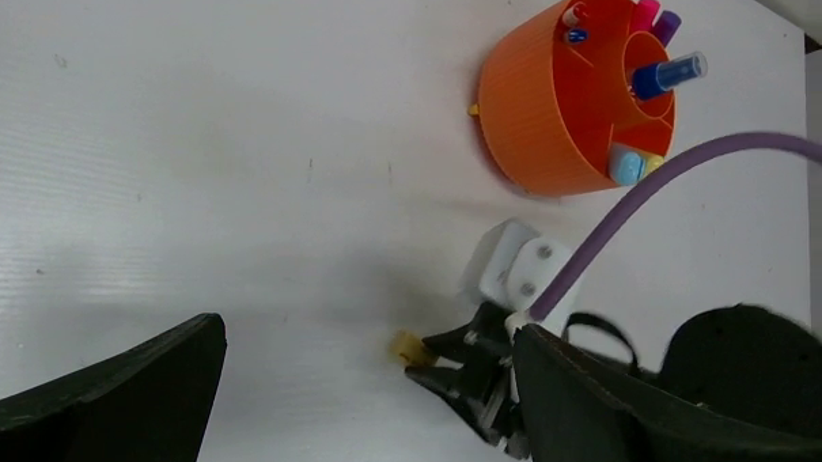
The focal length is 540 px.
The straight-line distance between the gripper tips and the purple marker seen at (669, 21) is 0.392 metres.
